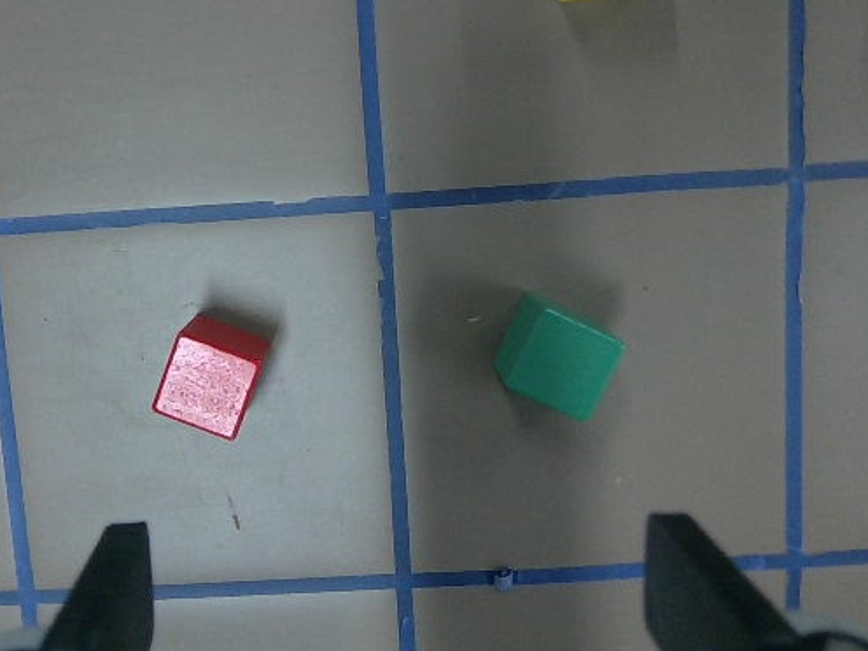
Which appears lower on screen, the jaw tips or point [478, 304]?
the jaw tips
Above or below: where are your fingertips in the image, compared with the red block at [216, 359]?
below
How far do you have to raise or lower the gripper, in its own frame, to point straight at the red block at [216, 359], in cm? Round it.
4 down
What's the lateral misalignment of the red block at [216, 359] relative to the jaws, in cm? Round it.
8 left
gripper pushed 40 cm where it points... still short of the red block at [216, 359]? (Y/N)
N
